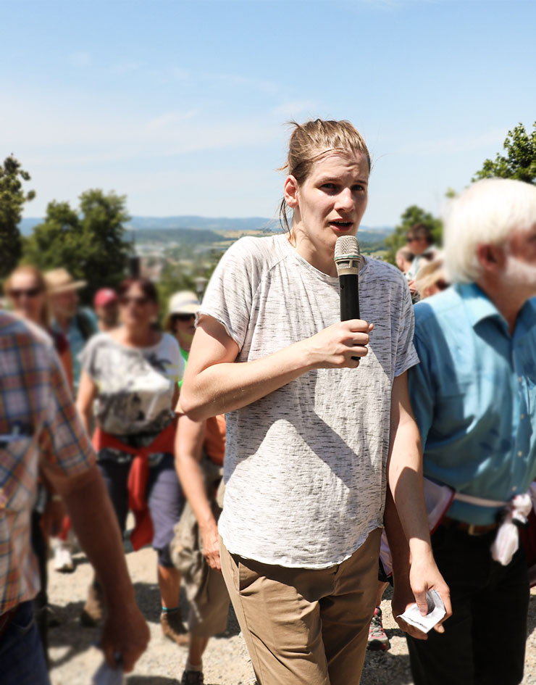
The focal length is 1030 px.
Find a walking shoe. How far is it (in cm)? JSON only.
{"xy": [377, 633], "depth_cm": 346.5}
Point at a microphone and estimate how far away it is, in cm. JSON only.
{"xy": [348, 275], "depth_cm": 197.5}
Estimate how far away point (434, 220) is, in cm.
223.9
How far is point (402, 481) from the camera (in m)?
2.239
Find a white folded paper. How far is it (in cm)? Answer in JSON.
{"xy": [429, 616], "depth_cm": 218.6}
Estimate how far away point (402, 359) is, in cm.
223.1
